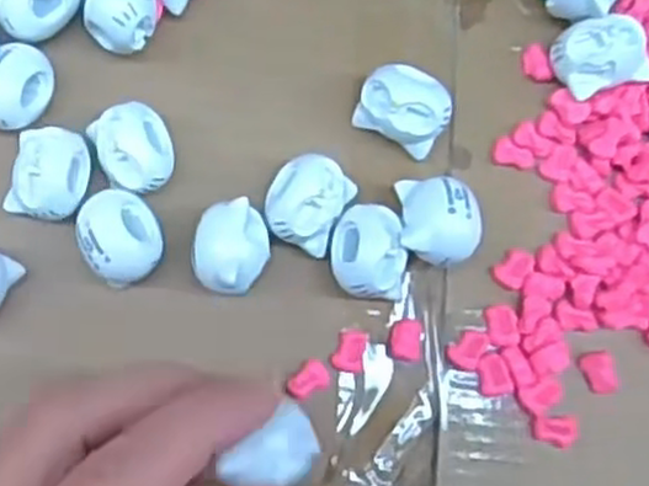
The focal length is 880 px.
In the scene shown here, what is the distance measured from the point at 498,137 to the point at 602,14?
0.044 metres

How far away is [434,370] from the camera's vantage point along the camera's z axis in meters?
0.263

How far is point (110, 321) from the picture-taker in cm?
25.0

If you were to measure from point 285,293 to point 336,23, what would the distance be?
86 millimetres

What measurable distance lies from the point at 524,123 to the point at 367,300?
0.237ft

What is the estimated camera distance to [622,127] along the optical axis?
279mm

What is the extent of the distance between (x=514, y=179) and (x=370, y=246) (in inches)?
2.20

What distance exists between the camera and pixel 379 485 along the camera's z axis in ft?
0.845

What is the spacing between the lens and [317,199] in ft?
0.810

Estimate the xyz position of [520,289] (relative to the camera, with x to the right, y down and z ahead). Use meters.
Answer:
(0.054, 0.013, 0.268)

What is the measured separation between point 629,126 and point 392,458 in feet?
0.397

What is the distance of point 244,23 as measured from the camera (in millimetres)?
269

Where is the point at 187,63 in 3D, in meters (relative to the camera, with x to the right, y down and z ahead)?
(-0.042, -0.055, 0.266)

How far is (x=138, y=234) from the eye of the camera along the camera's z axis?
0.238 meters

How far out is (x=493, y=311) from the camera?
10.43 inches

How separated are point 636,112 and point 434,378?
10.0 cm

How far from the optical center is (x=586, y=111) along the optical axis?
276 mm

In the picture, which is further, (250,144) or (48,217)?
(250,144)

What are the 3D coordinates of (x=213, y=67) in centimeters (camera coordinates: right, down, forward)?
(-3.4, -5.4, 26.7)
